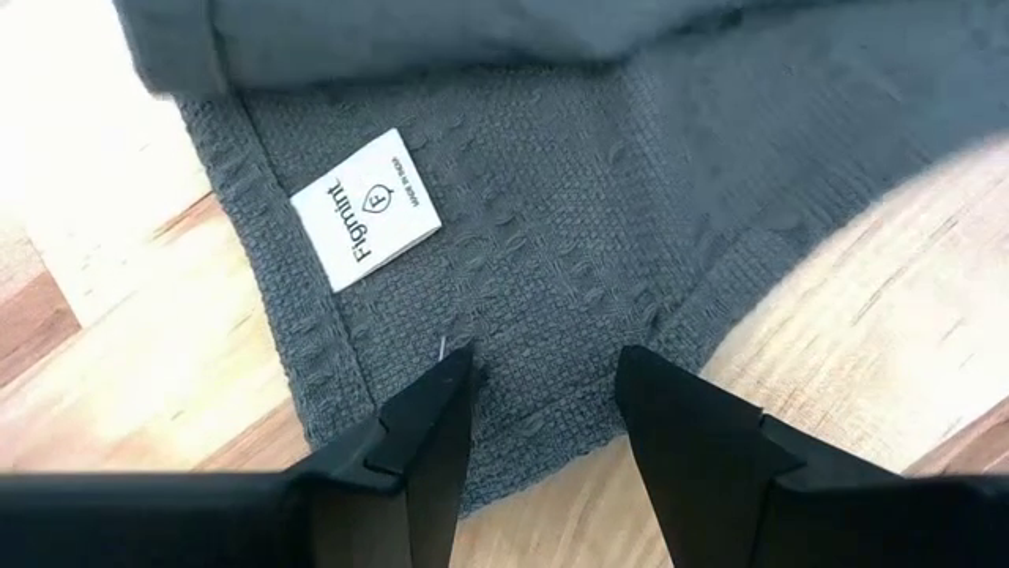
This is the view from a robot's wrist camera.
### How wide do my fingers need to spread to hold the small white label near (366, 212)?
2.9 cm

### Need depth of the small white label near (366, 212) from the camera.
11.3 cm

